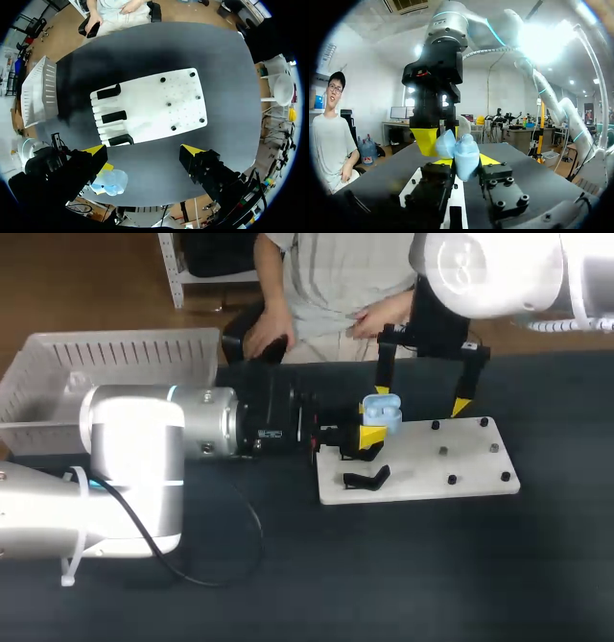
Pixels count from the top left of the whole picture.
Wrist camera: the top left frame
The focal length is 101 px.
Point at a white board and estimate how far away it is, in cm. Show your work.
Location: (157, 105)
Endpoints: (142, 77), (156, 139)
Span in pixels = sqrt((156 - 142)^2 + (139 - 77)^2) = 64 px
Physical span: about 16.0 cm
Distance from the camera = focal length * physical span / span in pixels = 101 * 16.0 / 64 = 25.2 cm
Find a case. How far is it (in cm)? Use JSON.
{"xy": [110, 182], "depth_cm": 8.4}
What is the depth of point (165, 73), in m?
0.235
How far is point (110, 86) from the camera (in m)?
0.245
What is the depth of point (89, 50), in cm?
24.7
